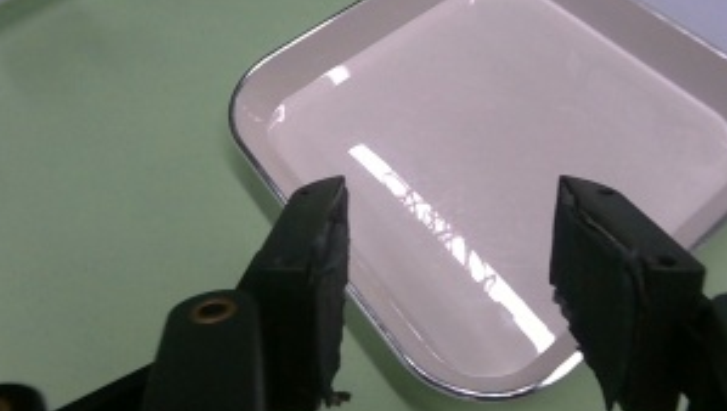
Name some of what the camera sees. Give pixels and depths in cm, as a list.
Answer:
- dish (502, 127): 19.4 cm

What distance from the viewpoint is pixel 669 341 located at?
0.068 metres

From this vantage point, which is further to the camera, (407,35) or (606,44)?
(407,35)

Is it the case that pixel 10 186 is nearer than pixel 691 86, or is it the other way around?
pixel 691 86

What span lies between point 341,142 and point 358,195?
25 millimetres

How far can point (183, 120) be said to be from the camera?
224mm

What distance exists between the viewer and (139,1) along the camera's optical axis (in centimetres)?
26.6

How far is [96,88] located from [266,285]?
0.206 meters

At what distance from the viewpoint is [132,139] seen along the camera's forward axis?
22.3 centimetres

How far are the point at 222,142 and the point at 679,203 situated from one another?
0.556 ft

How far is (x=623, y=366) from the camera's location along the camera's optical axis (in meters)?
0.072

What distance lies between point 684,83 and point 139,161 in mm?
211

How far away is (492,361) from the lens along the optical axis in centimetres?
15.6

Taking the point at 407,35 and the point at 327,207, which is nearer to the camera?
the point at 327,207

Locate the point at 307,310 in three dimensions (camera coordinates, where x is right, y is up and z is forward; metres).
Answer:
(-0.007, -0.014, 0.074)

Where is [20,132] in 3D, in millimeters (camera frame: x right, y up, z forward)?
(-144, 31, 234)

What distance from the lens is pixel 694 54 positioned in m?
0.179

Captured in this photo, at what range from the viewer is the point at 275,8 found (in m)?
0.248
